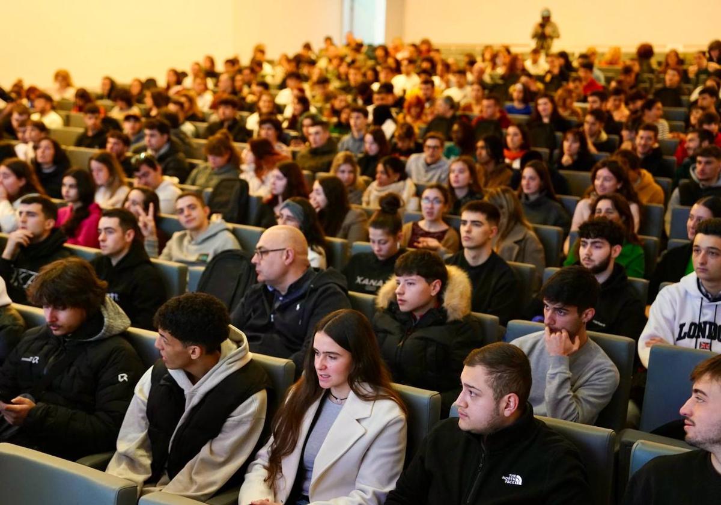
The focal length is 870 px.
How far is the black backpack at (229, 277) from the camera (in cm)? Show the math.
Edge pixels: (245, 251), (215, 297)
Real size ≈ 25.8 cm
Size in the image = √((245 - 215)² + (297 - 251)²) = 55 px
Distance from the camera = focal length × real size / size in the image = 870 × 25.8 / 55 = 408.1 cm
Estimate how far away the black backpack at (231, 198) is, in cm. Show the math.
Edge pixels: (231, 178), (231, 223)
Real size ≈ 29.3 cm
Size in the image = 223 - 178 = 45 px
Distance from the camera = focal length × real size / size in the image = 870 × 29.3 / 45 = 566.5 cm
